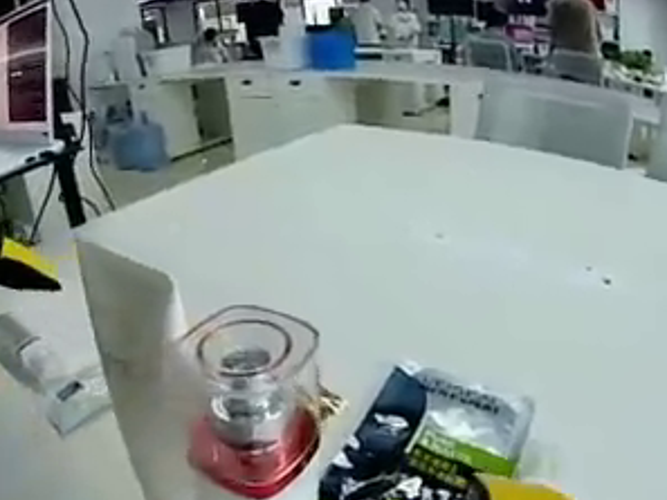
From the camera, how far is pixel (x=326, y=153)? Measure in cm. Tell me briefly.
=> The camera sees pixel (x=326, y=153) at a depth of 97.9 centimeters.
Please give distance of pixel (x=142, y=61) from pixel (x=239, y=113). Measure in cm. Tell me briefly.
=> Pixel (x=239, y=113) lies at a distance from pixel (x=142, y=61) of about 123.0 centimeters.
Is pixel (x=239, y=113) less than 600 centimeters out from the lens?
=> yep
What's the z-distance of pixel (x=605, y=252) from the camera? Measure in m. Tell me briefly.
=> Seen from the camera, pixel (x=605, y=252) lies at a depth of 0.557 meters.
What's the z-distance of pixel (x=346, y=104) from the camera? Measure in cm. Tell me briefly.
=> Pixel (x=346, y=104) lies at roughly 292.8 centimeters from the camera.
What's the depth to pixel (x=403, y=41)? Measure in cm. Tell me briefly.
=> The estimated depth of pixel (x=403, y=41) from the camera is 516.2 centimeters.
